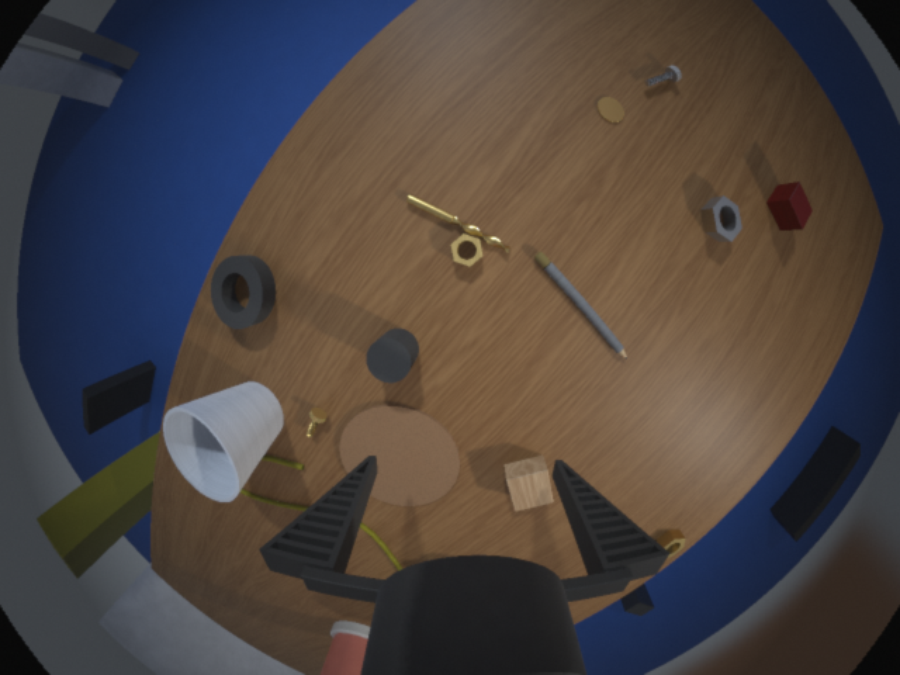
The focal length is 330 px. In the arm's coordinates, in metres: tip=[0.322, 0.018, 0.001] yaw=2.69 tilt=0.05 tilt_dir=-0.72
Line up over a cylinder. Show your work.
Cylinder: pixel (393, 355)
Going straight down, the gripper lands at: (468, 416)
Error right in the picture: about -0.050 m
Error up in the picture: about 0.056 m
Picture right, in the arm's axes = (cos(yaw), sin(yaw)) = (cos(2.69), sin(2.69)) = (-0.900, 0.436)
Picture up, in the arm's axes = (-sin(yaw), cos(yaw)) = (-0.436, -0.900)
Move = error right * picture right + error up * picture up = -0.050 * (-0.900, 0.436) + 0.056 * (-0.436, -0.900) = (0.021, -0.072) m
Goal = tip + move = (0.322, 0.018) + (0.021, -0.072) = (0.343, -0.054) m
Distance to move = sqrt(0.021^2 + (-0.072)^2) = 0.075 m
Already lined up (within 0.02 m)? 0.075 >= 0.02, so no
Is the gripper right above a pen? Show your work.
Pen: pixel (580, 303)
Going straight down, the gripper lands at: (468, 416)
Error right in the picture: about 0.074 m
Error up in the picture: about 0.092 m
Picture right, in the arm's axes = (cos(yaw), sin(yaw)) = (cos(2.69), sin(2.69)) = (-0.900, 0.436)
Picture up, in the arm's axes = (-sin(yaw), cos(yaw)) = (-0.436, -0.900)
Move = error right * picture right + error up * picture up = 0.074 * (-0.900, 0.436) + 0.092 * (-0.436, -0.900) = (-0.107, -0.051) m
Goal = tip + move = (0.322, 0.018) + (-0.107, -0.051) = (0.215, -0.033) m
Distance to move = sqrt((-0.107)^2 + (-0.051)^2) = 0.119 m
Lined up (within 0.02 m)? 0.119 >= 0.02, so no
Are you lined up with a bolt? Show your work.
Bolt: pixel (317, 418)
Going straight down, the gripper lands at: (468, 416)
Error right in the picture: about -0.120 m
Error up in the picture: about -0.007 m
Picture right, in the arm's axes = (cos(yaw), sin(yaw)) = (cos(2.69), sin(2.69)) = (-0.900, 0.436)
Picture up, in the arm's axes = (-sin(yaw), cos(yaw)) = (-0.436, -0.900)
Move = error right * picture right + error up * picture up = -0.120 * (-0.900, 0.436) + (-0.007) * (-0.436, -0.900) = (0.111, -0.046) m
Goal = tip + move = (0.322, 0.018) + (0.111, -0.046) = (0.433, -0.028) m
Distance to move = sqrt(0.111^2 + (-0.046)^2) = 0.120 m
Lined up (within 0.02 m)? 0.120 >= 0.02, so no
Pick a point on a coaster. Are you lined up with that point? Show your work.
Coaster: pixel (402, 453)
Going straight down, the gripper lands at: (468, 416)
Error right in the picture: about -0.051 m
Error up in the picture: about -0.037 m
Picture right, in the arm's axes = (cos(yaw), sin(yaw)) = (cos(2.69), sin(2.69)) = (-0.900, 0.436)
Picture up, in the arm's axes = (-sin(yaw), cos(yaw)) = (-0.436, -0.900)
Move = error right * picture right + error up * picture up = -0.051 * (-0.900, 0.436) + (-0.037) * (-0.436, -0.900) = (0.062, 0.011) m
Goal = tip + move = (0.322, 0.018) + (0.062, 0.011) = (0.384, 0.029) m
Distance to move = sqrt(0.062^2 + 0.011^2) = 0.063 m
Lined up (within 0.02 m)? 0.063 >= 0.02, so no
